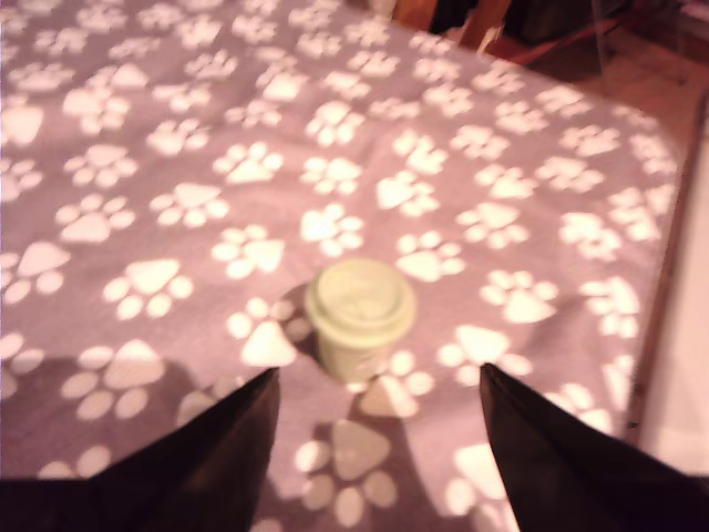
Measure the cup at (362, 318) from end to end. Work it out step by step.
Actual span ≈ 3.3 cm
Opposite edges: (317, 331), (414, 303)
Apparent span = sqrt((414 - 317)^2 + (331 - 303)^2) = 101 px
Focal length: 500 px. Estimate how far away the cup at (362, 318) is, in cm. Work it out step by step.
Depth = focal length * actual span / apparent span = 500 * 3.3 / 101 = 16.3 cm
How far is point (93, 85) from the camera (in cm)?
29.7
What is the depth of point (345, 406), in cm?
18.1
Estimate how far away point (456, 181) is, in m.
0.271
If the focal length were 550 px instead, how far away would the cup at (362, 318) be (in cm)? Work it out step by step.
Depth = focal length * actual span / apparent span = 550 * 3.3 / 101 = 18.0 cm
